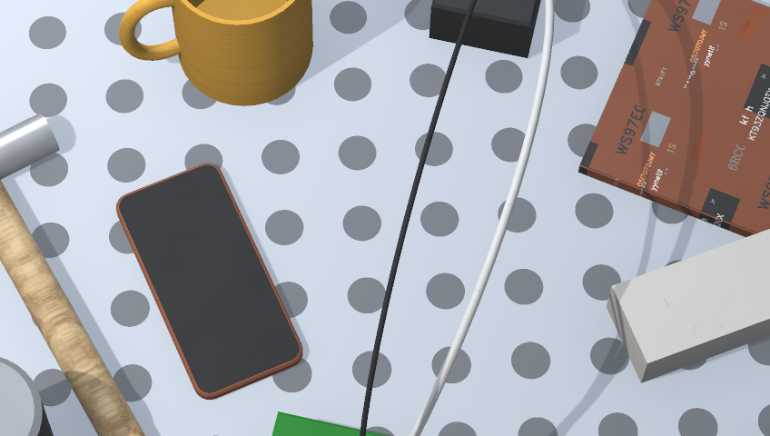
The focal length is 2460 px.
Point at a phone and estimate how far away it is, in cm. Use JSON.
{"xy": [209, 281], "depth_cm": 154.3}
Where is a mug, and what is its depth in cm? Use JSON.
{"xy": [231, 46], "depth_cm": 152.6}
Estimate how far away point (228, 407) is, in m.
1.519
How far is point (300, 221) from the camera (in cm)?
157.0
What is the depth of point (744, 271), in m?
1.522
